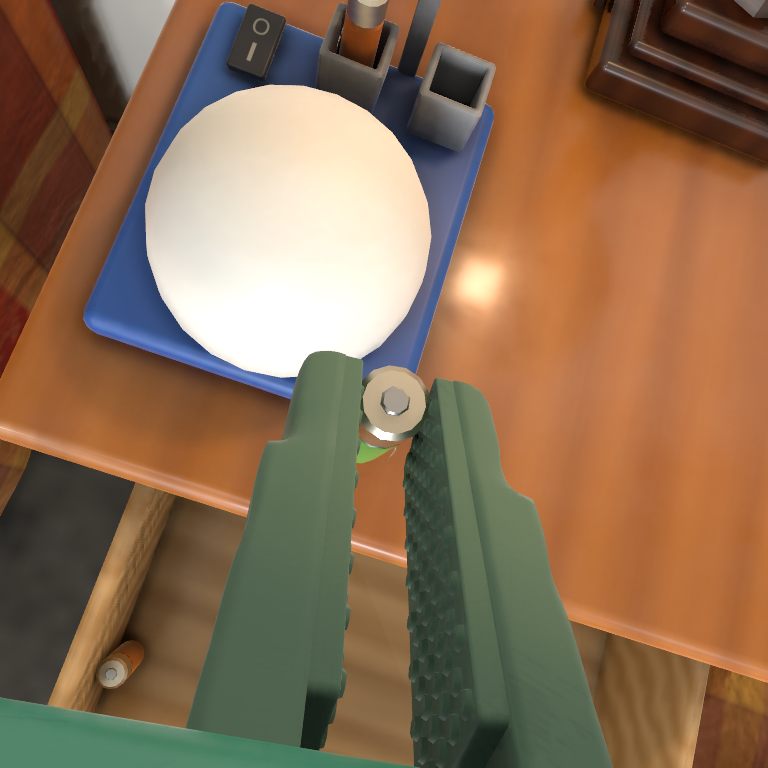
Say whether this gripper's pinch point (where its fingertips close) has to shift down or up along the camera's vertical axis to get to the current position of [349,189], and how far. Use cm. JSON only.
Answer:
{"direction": "up", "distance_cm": 5.7}

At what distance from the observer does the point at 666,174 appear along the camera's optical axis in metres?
0.321

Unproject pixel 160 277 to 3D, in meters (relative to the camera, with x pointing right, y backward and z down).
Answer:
(-0.075, -0.229, -0.036)

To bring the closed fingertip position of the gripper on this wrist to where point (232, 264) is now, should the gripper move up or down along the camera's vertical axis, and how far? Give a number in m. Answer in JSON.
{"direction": "up", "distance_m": 0.034}

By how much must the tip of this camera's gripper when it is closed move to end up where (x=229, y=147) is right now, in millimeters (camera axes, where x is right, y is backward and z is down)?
(-47, -61, -70)

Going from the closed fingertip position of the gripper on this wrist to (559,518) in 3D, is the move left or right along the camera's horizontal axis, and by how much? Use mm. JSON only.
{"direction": "right", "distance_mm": 71}

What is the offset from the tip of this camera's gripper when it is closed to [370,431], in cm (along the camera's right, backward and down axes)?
(-0.3, 2.4, 1.0)

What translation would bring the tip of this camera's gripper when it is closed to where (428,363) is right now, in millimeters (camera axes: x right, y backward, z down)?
(18, -136, -7)

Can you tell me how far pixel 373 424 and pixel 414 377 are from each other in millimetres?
12

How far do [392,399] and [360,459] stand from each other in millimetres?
41

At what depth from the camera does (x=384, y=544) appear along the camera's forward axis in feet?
0.870

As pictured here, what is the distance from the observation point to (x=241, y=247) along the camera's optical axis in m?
0.206

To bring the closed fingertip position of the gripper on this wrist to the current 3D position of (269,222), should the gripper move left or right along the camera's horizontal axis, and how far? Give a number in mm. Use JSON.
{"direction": "left", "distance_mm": 34}

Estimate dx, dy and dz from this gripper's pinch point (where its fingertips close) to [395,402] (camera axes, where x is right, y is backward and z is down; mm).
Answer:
(2, 25, 5)

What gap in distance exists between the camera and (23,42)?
1.927ft

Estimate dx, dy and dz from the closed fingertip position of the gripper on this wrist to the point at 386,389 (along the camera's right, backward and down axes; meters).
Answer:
(0.000, 0.023, 0.003)

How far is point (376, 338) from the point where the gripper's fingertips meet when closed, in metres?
0.100

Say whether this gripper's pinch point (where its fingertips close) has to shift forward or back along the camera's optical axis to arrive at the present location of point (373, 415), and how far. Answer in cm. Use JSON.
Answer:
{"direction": "back", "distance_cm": 2.4}

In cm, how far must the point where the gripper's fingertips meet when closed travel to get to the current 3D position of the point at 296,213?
8.0
